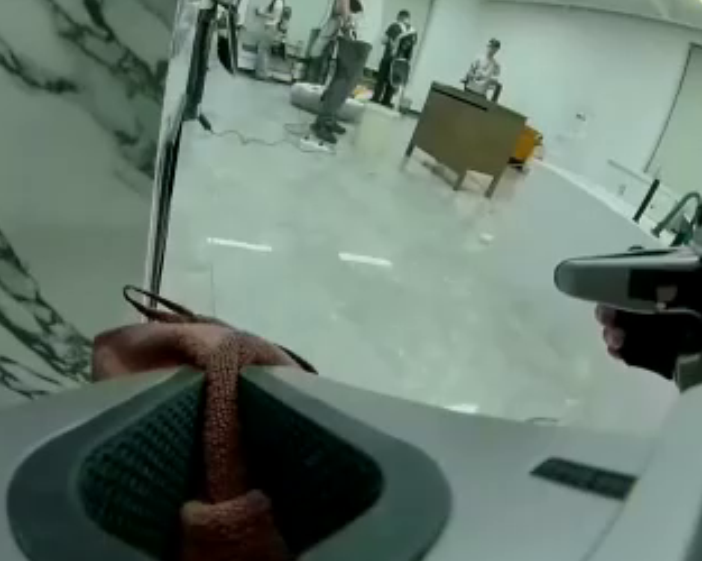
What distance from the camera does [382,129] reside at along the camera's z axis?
2764 millimetres

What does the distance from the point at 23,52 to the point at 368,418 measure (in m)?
0.284

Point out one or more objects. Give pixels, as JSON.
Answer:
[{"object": "towel", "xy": [234, 539]}]

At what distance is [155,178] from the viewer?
0.237 metres

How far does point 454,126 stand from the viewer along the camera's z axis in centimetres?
277.4

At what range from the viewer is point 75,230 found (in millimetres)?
223

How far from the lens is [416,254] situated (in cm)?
165.9

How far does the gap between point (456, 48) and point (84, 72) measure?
19.727ft

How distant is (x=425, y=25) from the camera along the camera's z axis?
4.468 meters

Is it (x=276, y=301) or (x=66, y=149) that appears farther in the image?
(x=276, y=301)

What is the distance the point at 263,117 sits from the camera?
2.712 meters

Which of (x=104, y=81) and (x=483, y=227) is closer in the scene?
(x=104, y=81)

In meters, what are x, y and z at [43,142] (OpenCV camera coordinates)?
(-0.222, -0.096, 0.166)

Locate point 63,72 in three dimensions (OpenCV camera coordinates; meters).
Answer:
(-0.186, -0.137, 0.142)

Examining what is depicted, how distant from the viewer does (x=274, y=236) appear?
1304 mm

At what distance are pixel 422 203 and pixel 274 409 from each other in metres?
2.328

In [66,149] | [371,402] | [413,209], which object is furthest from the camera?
[413,209]

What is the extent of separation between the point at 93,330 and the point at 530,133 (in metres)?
5.942
